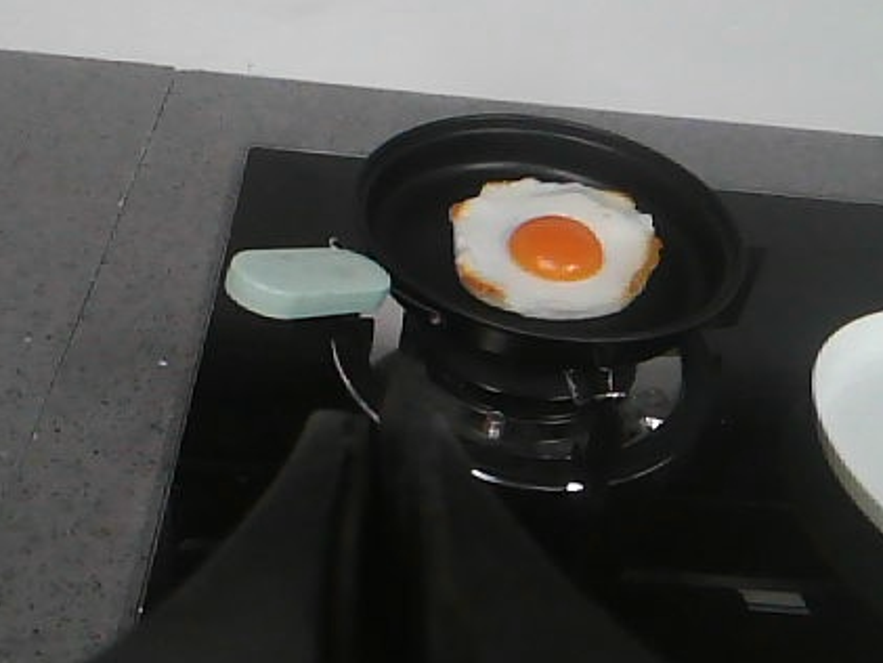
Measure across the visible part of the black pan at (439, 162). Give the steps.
Actual size ≈ 15.7 cm
Opposite edges: (363, 227), (742, 250)
Apparent size = sqrt((742 - 363)^2 + (250 - 227)^2) = 380 px
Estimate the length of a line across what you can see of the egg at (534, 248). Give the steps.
Actual size ≈ 9.3 cm
Opposite edges: (454, 248), (661, 248)
Apparent size = 661 - 454 = 207 px
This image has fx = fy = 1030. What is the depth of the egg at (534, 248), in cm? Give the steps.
Distance = focal length * actual size / apparent size = 1030 * 9.3 / 207 = 46.3 cm
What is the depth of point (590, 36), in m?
0.686
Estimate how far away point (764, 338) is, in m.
0.520
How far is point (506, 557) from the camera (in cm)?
8.5
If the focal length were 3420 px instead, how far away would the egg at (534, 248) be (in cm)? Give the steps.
Distance = focal length * actual size / apparent size = 3420 * 9.3 / 207 = 153.7 cm
